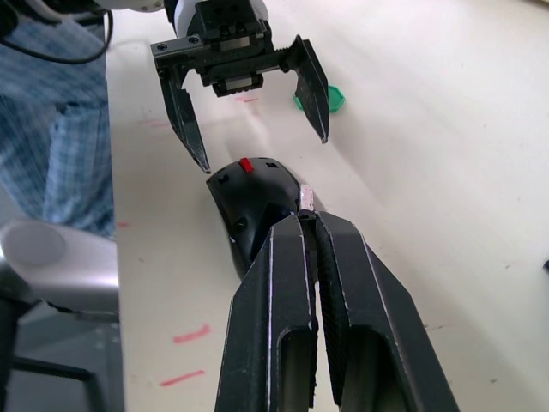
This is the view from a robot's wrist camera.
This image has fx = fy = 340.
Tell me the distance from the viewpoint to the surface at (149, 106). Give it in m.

0.329 meters

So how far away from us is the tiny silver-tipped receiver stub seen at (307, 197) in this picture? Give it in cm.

11.4 centimeters

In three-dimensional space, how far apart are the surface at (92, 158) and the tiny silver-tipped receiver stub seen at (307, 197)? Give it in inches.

29.8 inches

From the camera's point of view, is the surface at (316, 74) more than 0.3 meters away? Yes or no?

no

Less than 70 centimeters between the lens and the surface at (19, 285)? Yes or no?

yes

